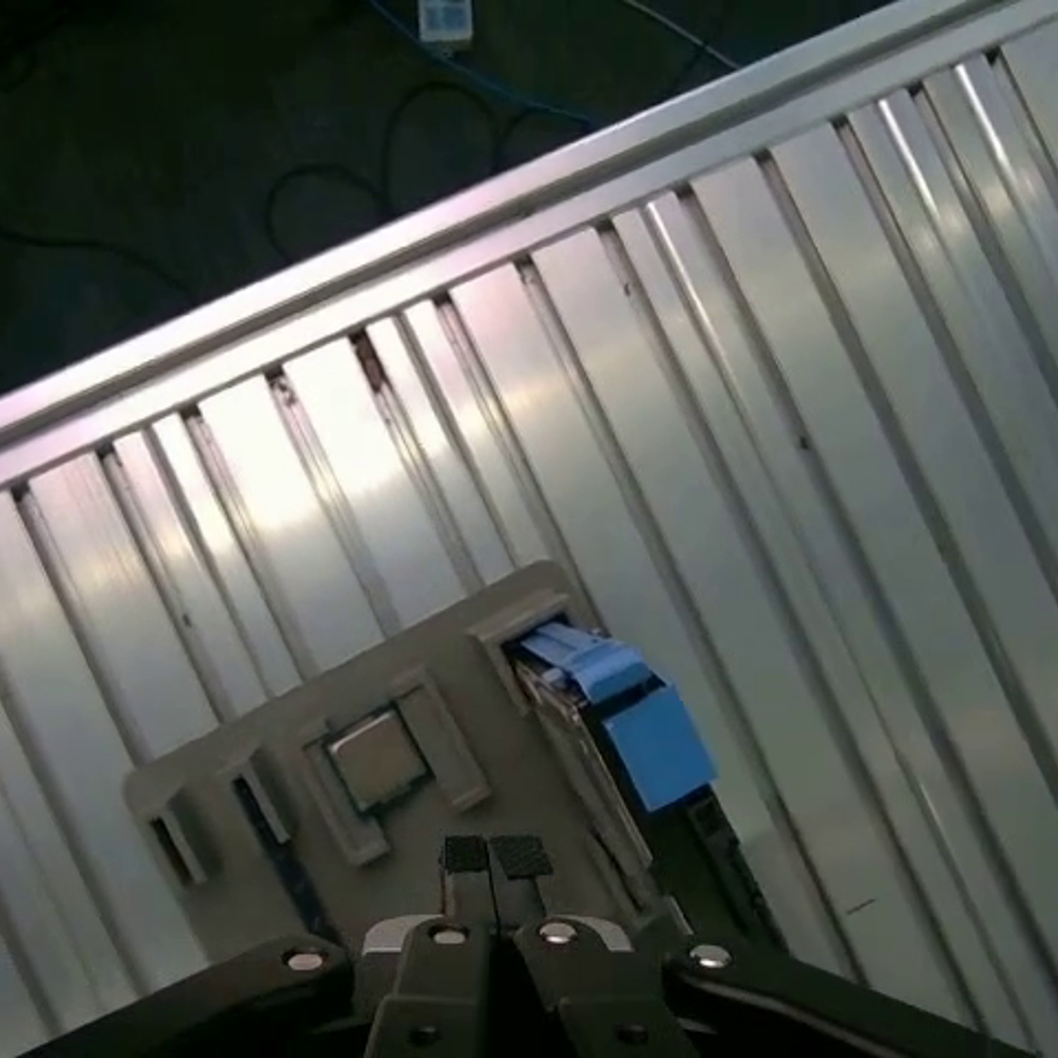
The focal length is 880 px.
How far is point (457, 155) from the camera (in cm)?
121.7
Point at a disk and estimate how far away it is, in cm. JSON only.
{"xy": [631, 728], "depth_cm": 22.0}
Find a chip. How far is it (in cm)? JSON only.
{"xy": [380, 761], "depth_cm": 35.8}
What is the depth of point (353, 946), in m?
0.362
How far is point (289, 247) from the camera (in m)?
1.200
